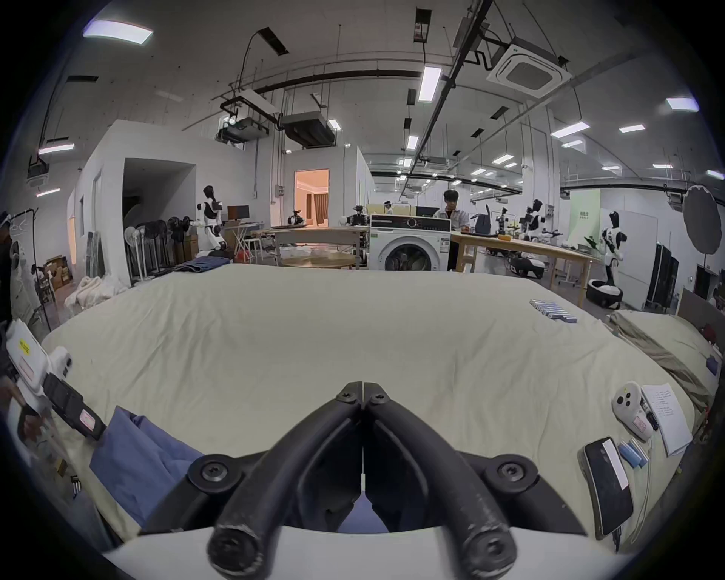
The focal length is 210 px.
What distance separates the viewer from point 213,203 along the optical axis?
3065mm

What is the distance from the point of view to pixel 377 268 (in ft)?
5.308

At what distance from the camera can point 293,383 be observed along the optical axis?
1.057 ft

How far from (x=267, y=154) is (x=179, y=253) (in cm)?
378.7

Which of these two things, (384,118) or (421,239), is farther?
(384,118)

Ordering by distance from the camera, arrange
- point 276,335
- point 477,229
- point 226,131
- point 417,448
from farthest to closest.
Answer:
point 226,131 > point 477,229 > point 276,335 > point 417,448

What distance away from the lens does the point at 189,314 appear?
0.496 metres

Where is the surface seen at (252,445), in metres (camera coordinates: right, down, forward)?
(-0.141, 0.200, 0.205)

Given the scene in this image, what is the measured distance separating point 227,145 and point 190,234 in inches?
107.10

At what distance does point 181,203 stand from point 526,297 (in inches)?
246.37

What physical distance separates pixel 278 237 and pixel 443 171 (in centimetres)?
841.4

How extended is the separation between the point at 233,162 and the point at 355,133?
5.103m

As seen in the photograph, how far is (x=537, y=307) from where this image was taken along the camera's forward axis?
0.606m

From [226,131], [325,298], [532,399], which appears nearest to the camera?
[532,399]

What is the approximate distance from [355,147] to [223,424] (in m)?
7.094

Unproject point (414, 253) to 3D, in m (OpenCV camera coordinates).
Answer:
(0.397, -0.277, 1.598)

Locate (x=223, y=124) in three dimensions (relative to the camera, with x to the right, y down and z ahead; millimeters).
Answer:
(-3832, -4574, 3889)

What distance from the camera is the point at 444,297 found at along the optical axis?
0.701 m

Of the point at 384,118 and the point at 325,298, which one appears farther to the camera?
the point at 384,118

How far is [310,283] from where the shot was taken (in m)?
0.823

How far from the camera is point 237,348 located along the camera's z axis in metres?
0.393

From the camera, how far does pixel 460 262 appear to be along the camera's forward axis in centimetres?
158.2

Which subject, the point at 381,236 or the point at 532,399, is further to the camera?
the point at 381,236
